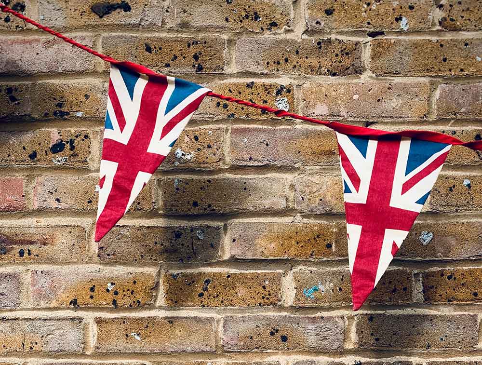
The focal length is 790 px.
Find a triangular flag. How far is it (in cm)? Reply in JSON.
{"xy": [138, 134], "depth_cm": 118.2}
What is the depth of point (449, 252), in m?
1.374
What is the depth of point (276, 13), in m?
1.365
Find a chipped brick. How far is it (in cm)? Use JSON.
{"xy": [366, 99], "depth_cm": 136.5}
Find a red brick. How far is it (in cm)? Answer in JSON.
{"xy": [299, 56], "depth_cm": 136.5}
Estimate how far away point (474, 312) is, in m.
1.379
